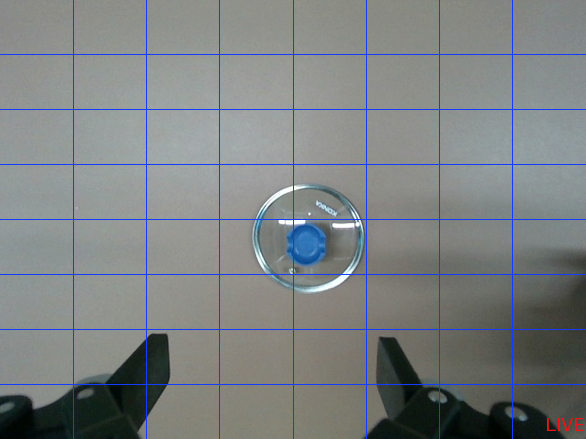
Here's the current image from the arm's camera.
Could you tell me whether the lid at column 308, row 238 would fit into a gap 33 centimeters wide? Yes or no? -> yes
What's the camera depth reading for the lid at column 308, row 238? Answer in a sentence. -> I'd say 50.3 centimeters.
